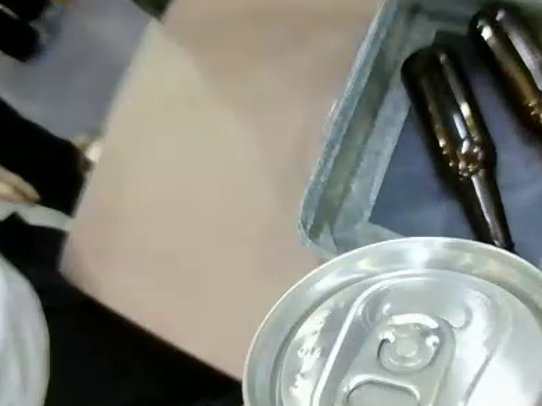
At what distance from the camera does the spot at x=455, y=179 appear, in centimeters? 38.6
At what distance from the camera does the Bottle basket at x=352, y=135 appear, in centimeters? 42.6
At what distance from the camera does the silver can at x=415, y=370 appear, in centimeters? 8.1
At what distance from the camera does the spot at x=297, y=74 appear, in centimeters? 52.5
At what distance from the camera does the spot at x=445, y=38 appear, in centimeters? 45.5
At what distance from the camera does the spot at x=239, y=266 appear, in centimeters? 49.6
